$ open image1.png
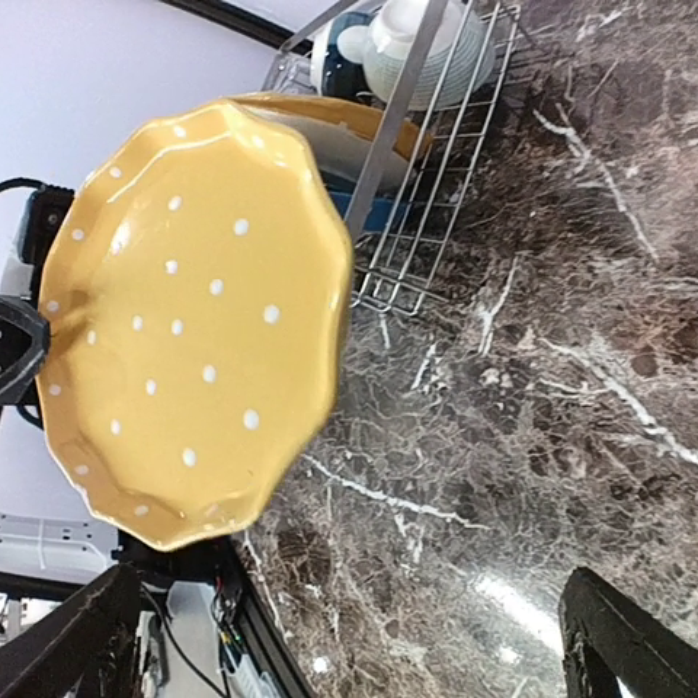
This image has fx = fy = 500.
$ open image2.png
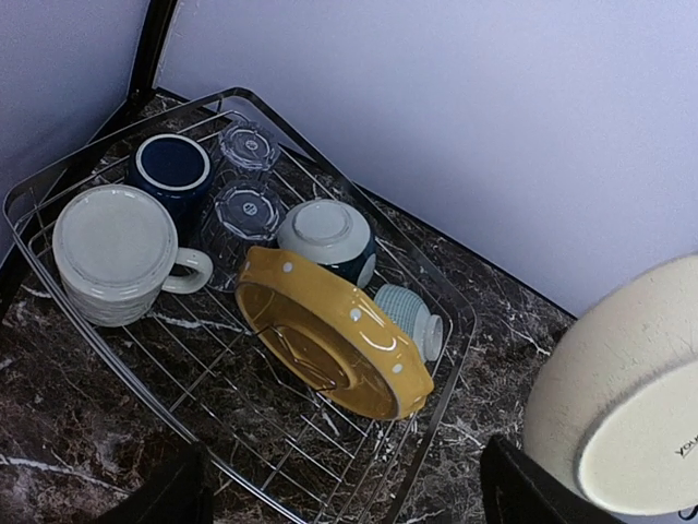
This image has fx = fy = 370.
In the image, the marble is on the left.
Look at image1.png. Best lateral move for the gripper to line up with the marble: right.
